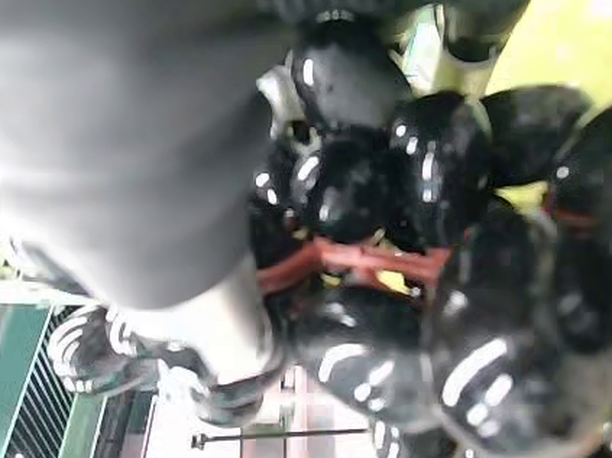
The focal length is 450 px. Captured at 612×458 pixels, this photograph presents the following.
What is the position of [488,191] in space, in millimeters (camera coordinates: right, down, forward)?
(33, -7, 83)

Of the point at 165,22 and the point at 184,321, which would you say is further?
the point at 184,321

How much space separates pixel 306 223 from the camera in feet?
0.29

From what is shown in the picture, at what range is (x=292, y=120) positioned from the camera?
0.12 m

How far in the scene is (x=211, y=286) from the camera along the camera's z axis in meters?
0.07

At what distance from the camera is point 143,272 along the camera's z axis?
2.42 inches

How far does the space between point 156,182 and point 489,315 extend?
0.04m

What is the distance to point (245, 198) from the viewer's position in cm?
6.2

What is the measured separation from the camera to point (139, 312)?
6.8cm

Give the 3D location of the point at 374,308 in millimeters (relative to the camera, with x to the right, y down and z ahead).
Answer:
(12, 14, 76)

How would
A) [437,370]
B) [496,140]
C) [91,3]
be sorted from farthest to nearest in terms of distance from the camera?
[496,140] → [437,370] → [91,3]

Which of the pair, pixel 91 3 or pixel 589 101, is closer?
pixel 91 3

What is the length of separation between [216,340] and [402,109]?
0.05 meters

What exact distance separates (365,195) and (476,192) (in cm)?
1.9

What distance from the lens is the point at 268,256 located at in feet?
0.30

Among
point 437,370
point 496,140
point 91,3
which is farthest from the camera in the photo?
point 496,140

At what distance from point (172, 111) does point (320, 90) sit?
52mm

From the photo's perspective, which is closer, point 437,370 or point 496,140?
point 437,370

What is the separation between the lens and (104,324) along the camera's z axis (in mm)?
103

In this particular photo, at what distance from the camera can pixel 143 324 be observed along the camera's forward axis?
0.230 feet

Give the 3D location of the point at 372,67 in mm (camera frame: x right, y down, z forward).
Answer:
(13, -31, 92)
